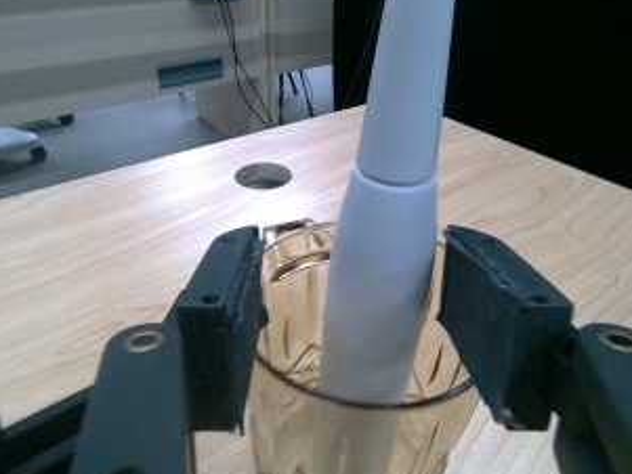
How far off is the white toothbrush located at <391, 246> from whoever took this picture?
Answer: In this image, the depth of the white toothbrush located at <391, 246> is roughly 9.0 centimeters.
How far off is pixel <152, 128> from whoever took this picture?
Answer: In this image, the depth of pixel <152, 128> is roughly 183.2 centimeters.
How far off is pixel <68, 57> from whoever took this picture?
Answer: In this image, the depth of pixel <68, 57> is roughly 112.4 centimeters.
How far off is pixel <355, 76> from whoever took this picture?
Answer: In this image, the depth of pixel <355, 76> is roughly 127.6 centimeters.
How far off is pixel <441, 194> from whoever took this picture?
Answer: In this image, the depth of pixel <441, 194> is roughly 38.4 centimeters.
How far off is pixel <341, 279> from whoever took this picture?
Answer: In this image, the depth of pixel <341, 279> is roughly 9.7 centimeters.
